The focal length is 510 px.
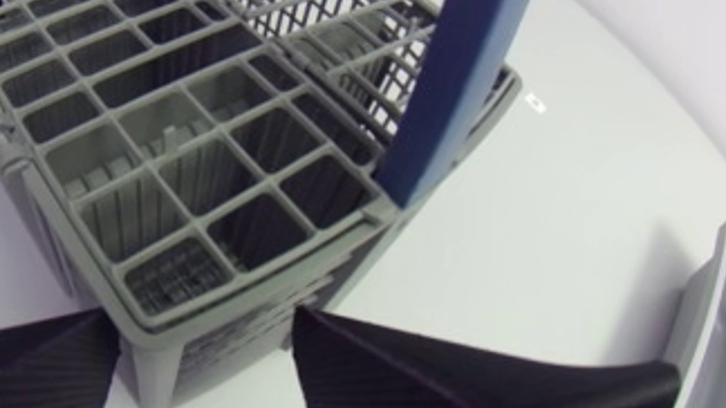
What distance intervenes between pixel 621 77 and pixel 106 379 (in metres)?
0.54

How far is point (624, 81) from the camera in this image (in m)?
0.48

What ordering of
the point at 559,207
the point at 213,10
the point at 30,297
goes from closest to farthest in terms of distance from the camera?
1. the point at 213,10
2. the point at 30,297
3. the point at 559,207

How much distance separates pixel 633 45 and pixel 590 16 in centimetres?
6.8

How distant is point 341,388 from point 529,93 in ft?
1.14

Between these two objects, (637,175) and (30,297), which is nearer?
(30,297)

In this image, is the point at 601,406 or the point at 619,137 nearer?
the point at 601,406

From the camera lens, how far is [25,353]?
0.07 meters

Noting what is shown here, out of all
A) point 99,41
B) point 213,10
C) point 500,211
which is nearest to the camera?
point 99,41

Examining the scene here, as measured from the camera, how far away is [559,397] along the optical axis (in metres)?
0.06

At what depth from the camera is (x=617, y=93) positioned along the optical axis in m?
0.46

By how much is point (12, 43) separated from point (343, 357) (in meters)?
0.11

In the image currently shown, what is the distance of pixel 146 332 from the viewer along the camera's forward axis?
86 millimetres

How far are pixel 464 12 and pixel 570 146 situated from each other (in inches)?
12.51

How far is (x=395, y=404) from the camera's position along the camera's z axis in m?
0.08

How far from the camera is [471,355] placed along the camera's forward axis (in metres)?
0.08

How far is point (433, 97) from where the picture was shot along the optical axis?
0.336ft

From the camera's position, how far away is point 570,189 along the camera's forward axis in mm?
342

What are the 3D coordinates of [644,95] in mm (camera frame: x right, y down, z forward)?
(313, -108, 482)

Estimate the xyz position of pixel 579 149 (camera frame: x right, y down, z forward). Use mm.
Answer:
(173, -40, 374)

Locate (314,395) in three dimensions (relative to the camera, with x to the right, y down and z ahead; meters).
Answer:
(-0.009, 0.044, 0.111)

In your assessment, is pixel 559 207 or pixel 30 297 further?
pixel 559 207

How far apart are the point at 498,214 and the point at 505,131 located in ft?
0.25
